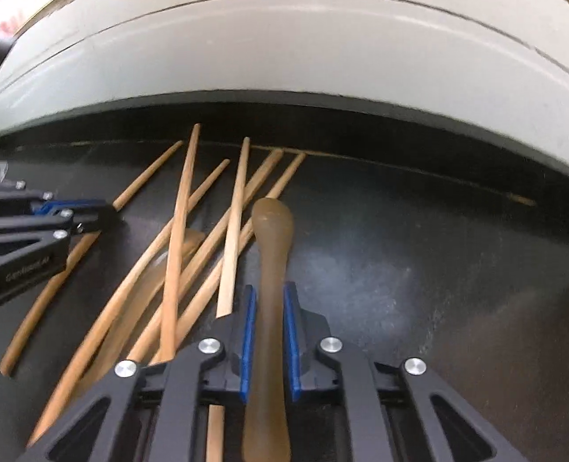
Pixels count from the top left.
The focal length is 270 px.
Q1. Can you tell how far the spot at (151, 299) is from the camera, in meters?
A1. Around 0.127 meters.

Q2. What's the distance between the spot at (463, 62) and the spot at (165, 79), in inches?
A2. I get 8.8 inches.

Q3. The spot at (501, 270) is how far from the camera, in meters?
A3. It's about 0.126 meters away.

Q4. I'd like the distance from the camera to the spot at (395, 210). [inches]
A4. Approximately 6.2 inches.

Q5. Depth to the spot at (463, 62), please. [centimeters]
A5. Somewhere near 12.2 centimeters.

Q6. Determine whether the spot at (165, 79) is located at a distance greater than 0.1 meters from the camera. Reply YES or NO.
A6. YES

